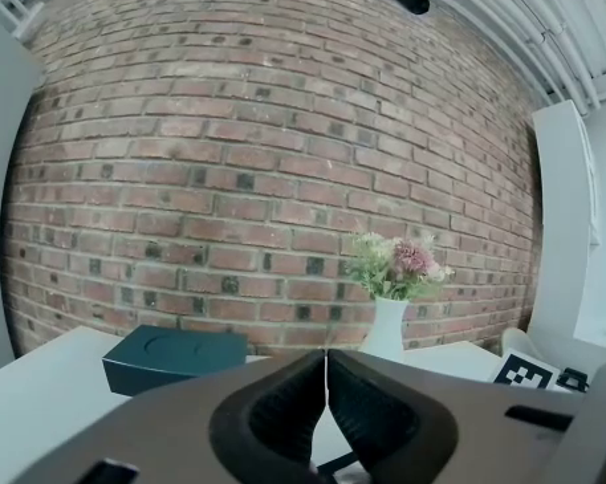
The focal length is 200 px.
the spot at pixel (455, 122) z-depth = 0.572m.
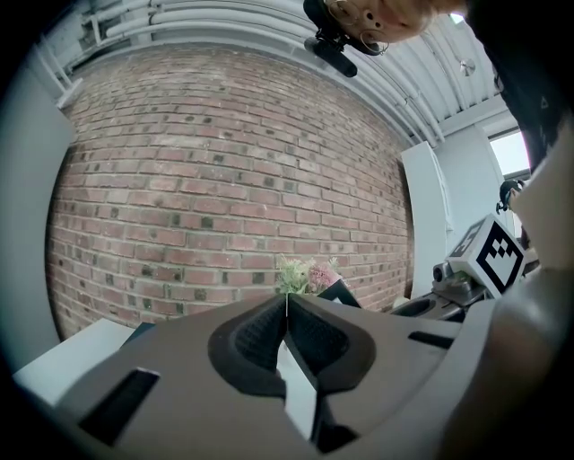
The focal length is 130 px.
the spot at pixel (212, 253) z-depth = 0.404m.
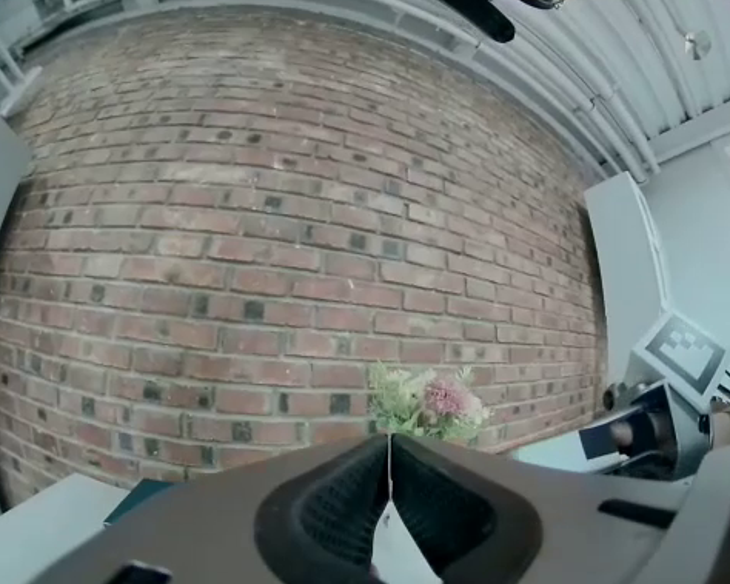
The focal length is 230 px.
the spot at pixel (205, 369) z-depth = 0.394m.
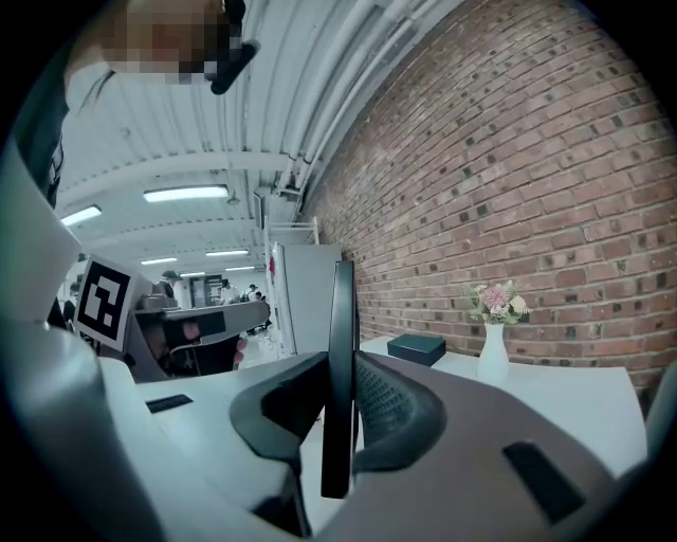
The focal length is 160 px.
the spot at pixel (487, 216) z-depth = 0.487m.
